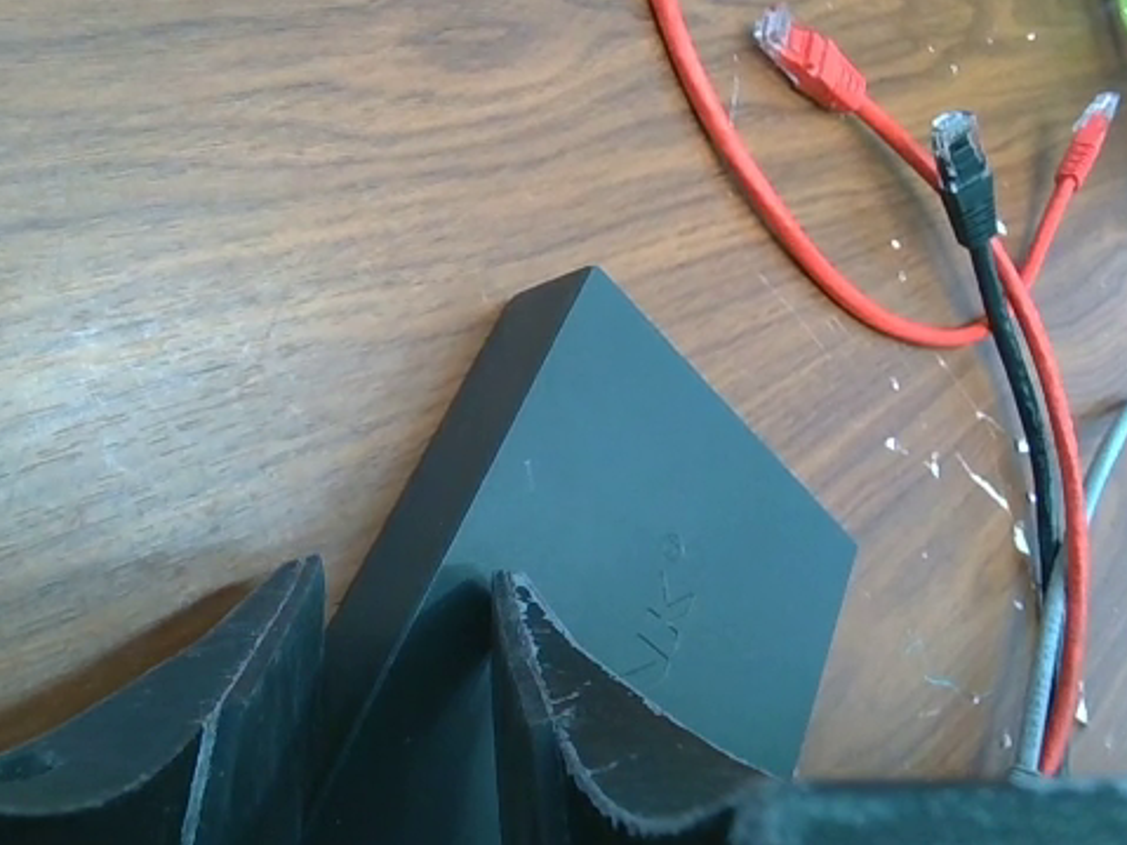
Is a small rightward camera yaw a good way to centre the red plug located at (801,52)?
yes

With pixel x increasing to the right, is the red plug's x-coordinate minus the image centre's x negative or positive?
positive

